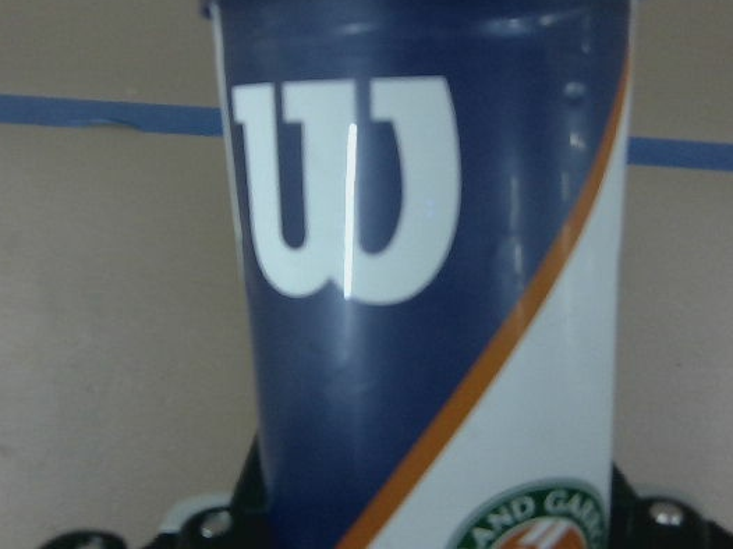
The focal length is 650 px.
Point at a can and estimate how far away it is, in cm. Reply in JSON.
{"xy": [425, 41], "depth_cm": 8.4}
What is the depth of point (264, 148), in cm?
9.5
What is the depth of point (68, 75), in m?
0.22
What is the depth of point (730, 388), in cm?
23.8
